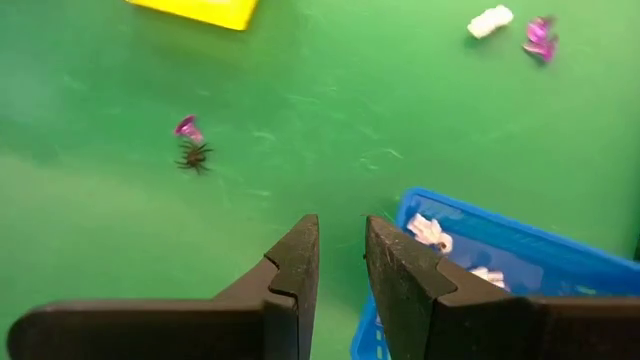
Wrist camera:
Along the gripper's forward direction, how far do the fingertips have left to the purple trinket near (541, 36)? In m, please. Close to 0.195 m.
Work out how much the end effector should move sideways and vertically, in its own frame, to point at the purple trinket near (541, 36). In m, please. To center the purple trinket near (541, 36) on the tool axis, the gripper moves 0.174 m to the right and 0.072 m up.
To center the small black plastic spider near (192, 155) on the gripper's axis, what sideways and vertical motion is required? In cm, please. Go 12.1 cm to the left and 2.6 cm down.
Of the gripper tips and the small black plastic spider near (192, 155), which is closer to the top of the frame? The small black plastic spider near (192, 155) is closer to the top edge than the gripper tips.
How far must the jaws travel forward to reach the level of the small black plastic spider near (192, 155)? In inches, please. Approx. 7.0 in.
